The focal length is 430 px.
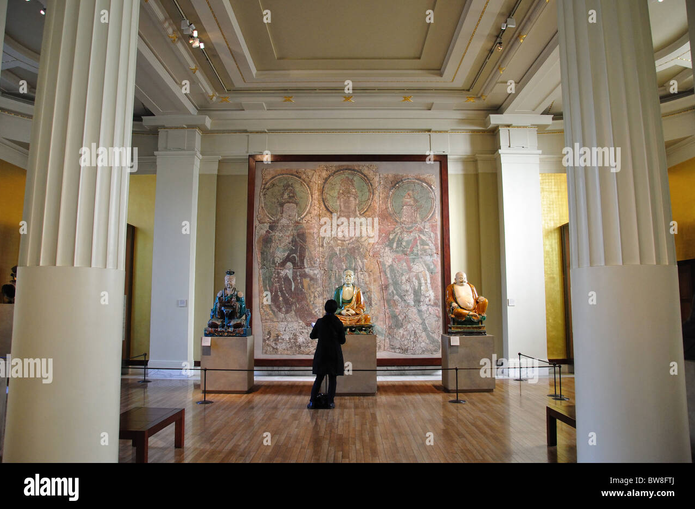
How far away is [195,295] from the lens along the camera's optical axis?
36.2ft

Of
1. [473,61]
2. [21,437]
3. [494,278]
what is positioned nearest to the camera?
[21,437]

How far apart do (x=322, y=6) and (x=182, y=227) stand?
237 inches

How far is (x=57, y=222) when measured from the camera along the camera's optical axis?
2.97 meters

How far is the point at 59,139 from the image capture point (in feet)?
10.00

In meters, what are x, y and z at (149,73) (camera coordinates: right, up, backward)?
(-4.10, 3.75, -9.03)

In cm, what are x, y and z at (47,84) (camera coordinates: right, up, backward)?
(-213, 121, -310)

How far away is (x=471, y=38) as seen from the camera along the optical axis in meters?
8.67

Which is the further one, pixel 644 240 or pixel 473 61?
pixel 473 61

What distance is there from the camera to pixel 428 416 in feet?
23.1

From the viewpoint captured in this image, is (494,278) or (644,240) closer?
(644,240)

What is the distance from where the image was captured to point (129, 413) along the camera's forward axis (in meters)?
5.20

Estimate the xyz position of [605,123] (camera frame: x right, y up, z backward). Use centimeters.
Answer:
(188, 95, -315)

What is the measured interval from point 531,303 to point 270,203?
6.99 metres

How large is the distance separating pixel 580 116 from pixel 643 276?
1.26 meters

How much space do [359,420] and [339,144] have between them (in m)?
7.15

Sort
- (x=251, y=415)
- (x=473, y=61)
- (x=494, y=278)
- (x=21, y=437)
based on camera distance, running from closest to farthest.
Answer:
(x=21, y=437) < (x=251, y=415) < (x=473, y=61) < (x=494, y=278)

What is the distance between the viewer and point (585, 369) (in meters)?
3.11

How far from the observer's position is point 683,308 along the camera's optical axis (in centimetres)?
1028

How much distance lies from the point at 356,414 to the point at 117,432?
4.71m

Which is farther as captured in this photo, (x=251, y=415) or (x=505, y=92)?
(x=505, y=92)

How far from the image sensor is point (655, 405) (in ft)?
9.44

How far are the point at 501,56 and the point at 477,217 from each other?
3.94m
